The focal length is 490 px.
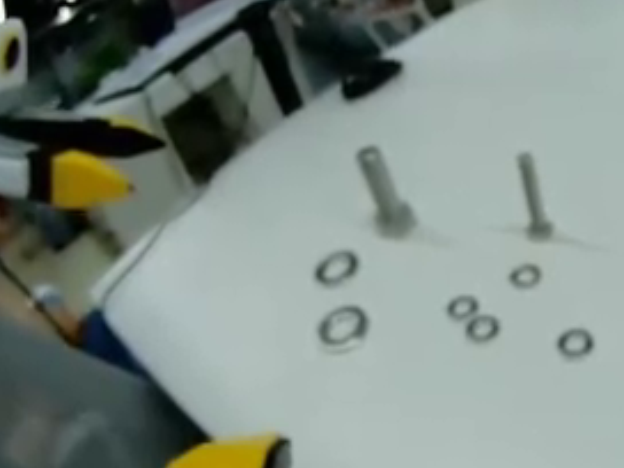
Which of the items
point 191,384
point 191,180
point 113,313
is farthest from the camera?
point 191,180

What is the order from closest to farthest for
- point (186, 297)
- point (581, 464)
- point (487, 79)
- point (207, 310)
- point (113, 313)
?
point (581, 464) → point (207, 310) → point (186, 297) → point (113, 313) → point (487, 79)

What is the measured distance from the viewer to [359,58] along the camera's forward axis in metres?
2.170

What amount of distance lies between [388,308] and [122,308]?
306mm

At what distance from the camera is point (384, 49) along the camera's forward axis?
2.129m

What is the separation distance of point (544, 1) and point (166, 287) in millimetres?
822

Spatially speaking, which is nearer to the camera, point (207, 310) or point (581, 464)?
point (581, 464)

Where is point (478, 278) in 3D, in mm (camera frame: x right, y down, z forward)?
(103, 28, 291)

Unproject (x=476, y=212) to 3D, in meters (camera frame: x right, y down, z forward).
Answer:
(0.121, -0.016, 0.346)

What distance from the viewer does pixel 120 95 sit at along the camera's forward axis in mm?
684

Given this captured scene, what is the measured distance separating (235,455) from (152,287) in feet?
1.384

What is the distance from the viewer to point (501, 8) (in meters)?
0.831

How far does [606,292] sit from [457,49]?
1.834 ft

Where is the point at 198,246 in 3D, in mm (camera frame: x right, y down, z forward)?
(-122, 13, 508)

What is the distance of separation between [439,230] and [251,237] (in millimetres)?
195

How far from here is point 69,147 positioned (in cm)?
33.6

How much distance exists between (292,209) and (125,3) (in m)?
4.664

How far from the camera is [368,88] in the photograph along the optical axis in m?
0.655

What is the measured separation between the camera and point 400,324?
11.52 inches

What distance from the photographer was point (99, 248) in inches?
121.88

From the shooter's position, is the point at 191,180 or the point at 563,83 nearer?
the point at 563,83

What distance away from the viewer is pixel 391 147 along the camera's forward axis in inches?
19.44

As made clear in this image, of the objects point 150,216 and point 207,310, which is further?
point 150,216
